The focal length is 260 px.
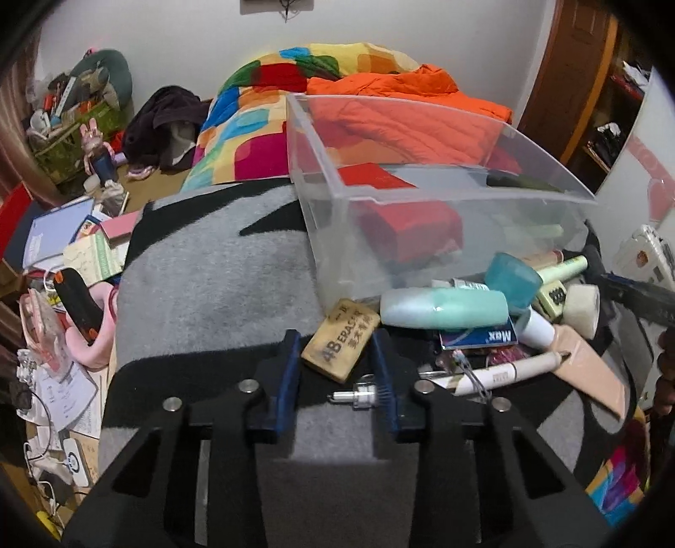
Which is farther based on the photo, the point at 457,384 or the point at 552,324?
the point at 552,324

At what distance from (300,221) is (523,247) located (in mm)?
165

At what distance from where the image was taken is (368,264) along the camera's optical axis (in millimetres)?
117

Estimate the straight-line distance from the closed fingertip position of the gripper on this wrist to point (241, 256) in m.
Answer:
0.076

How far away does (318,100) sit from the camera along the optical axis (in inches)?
7.22

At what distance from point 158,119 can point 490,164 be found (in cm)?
86.4

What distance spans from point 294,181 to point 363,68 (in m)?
0.744

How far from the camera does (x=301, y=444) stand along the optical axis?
95 millimetres

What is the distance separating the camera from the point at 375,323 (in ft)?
0.413

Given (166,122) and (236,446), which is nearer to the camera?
(236,446)

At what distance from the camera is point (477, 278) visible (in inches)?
6.46

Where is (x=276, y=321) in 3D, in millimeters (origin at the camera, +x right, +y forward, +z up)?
(-32, 133, -26)

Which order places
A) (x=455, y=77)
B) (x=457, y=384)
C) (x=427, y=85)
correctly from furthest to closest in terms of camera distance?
(x=455, y=77) → (x=427, y=85) → (x=457, y=384)

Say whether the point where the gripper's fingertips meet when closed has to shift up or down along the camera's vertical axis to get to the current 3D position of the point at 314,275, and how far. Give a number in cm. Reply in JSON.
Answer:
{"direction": "up", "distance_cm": 3.3}

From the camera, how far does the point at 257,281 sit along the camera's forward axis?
5.61 inches

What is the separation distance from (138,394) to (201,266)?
8.9 centimetres

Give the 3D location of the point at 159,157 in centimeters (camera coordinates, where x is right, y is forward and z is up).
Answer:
(-59.1, 64.6, 38.0)

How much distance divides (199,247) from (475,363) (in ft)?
0.616

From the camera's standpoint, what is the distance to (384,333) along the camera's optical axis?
114mm

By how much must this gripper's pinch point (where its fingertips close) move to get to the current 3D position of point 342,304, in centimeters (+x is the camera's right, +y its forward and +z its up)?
(0.2, 0.3, 1.8)

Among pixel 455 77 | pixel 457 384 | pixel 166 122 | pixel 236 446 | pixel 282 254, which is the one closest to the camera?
pixel 236 446

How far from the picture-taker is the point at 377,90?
1.505 ft

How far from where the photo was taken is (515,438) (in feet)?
0.167

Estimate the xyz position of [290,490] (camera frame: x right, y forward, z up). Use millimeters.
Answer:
(-20, 80, -93)

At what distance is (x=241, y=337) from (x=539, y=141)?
2529 millimetres

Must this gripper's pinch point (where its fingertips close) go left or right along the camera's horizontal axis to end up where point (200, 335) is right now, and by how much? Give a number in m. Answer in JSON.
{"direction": "left", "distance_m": 0.072}
